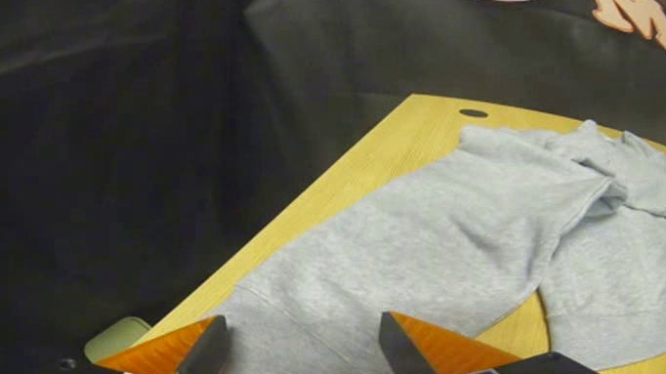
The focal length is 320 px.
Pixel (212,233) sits 56.6 cm from the camera.
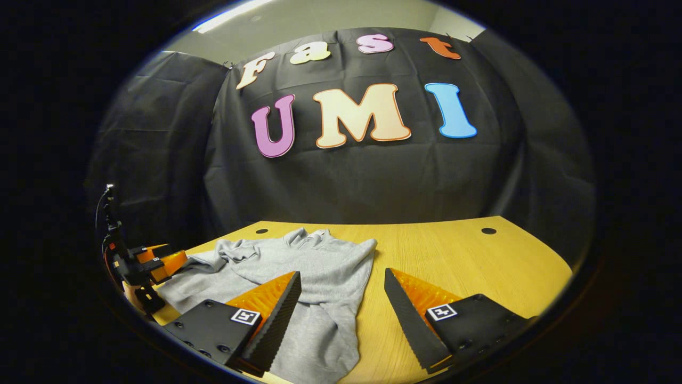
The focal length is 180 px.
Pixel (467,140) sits 49.6 cm from the camera.
